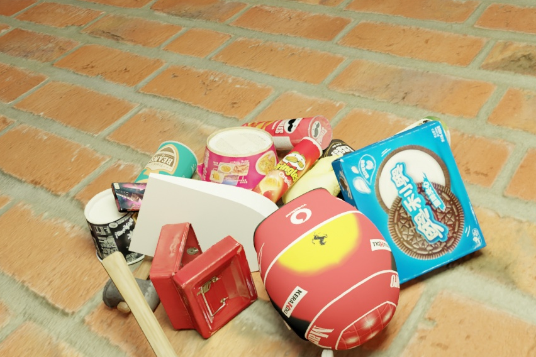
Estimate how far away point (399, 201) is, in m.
0.969
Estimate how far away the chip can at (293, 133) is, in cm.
127.5
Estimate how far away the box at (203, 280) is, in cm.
99.0
